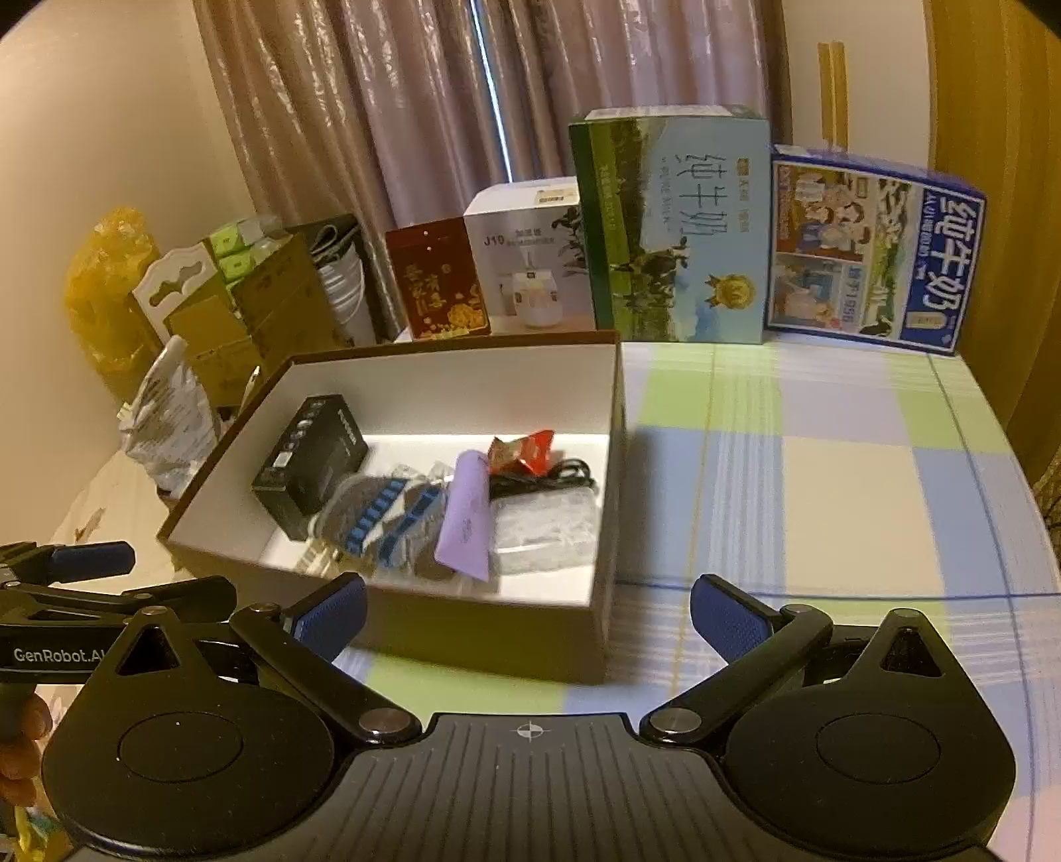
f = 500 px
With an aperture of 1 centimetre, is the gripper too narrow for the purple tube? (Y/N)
Y
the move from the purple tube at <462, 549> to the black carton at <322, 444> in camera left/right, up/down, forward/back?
left by 14.6 centimetres; up by 7.8 centimetres; forward by 8.5 centimetres
